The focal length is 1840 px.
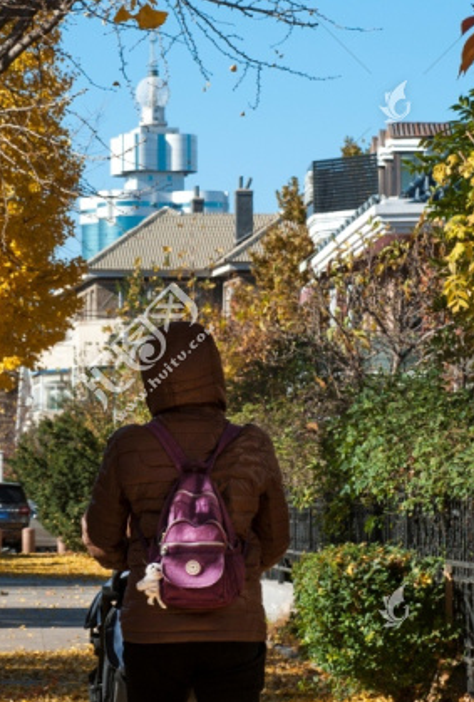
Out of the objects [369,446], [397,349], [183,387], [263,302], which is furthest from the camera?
[263,302]

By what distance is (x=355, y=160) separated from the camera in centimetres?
4668

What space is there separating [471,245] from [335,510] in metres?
3.75

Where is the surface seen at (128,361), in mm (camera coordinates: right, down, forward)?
(-1871, 173, 31602)

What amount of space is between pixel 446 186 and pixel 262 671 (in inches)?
341

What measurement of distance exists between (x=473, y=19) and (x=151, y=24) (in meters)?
2.50

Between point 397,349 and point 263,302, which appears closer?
point 397,349

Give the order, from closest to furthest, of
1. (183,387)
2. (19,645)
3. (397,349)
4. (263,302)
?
(183,387), (19,645), (397,349), (263,302)

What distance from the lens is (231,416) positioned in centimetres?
2157

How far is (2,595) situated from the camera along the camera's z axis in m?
26.2

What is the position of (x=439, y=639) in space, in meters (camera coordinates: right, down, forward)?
(1.34, 1.92, 12.32)

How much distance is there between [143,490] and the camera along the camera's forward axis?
18.7 feet

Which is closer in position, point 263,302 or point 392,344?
point 392,344

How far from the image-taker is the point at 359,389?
1577 cm

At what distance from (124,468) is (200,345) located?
0.46 m

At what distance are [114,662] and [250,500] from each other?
30.5 inches

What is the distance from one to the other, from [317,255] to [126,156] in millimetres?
29579

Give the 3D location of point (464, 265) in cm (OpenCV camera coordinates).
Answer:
(159, -60, 1294)

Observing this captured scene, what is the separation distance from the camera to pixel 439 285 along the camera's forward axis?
2240cm

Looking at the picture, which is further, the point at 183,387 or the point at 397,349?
the point at 397,349

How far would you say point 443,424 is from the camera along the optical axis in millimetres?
13300

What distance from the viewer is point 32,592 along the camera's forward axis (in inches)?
1077

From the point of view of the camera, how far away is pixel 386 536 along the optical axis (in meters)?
14.4
